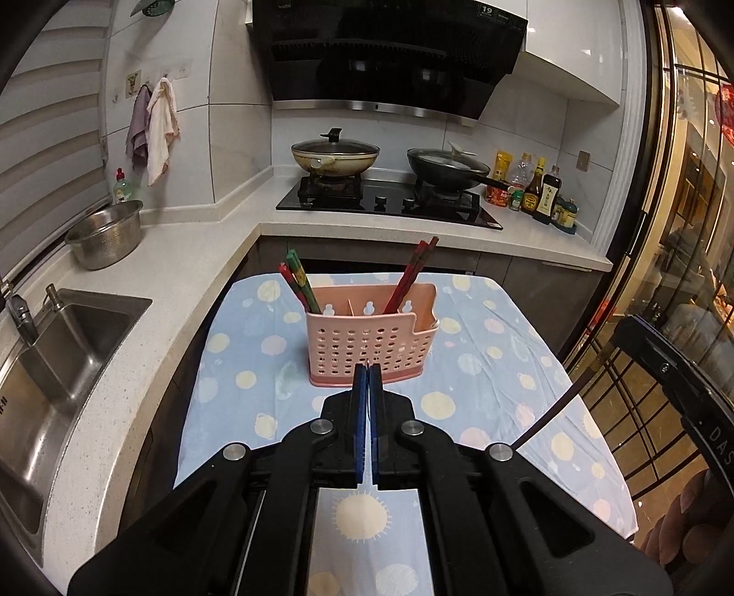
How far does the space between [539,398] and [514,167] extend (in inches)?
47.06

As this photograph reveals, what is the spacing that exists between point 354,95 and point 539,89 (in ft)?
3.028

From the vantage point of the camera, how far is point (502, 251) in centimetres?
81.2

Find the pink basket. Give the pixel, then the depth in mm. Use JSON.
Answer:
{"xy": [372, 349], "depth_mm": 379}

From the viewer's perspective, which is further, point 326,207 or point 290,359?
point 326,207

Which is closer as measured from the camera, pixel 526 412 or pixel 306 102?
pixel 526 412

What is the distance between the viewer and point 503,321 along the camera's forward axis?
0.588 m

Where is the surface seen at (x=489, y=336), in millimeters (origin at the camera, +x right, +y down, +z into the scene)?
(251, 81, 541)

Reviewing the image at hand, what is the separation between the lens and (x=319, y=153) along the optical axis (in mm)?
820

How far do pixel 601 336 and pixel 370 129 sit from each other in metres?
1.410

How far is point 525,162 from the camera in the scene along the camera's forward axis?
1.090m

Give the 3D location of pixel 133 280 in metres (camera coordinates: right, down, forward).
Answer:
(-0.535, -0.039, 0.480)

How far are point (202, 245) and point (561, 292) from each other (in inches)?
48.36

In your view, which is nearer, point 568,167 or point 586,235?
point 586,235

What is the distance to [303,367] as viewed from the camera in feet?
1.438

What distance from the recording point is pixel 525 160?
108.2cm

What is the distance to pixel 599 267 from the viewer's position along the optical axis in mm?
843

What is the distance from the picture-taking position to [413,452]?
7.2 cm
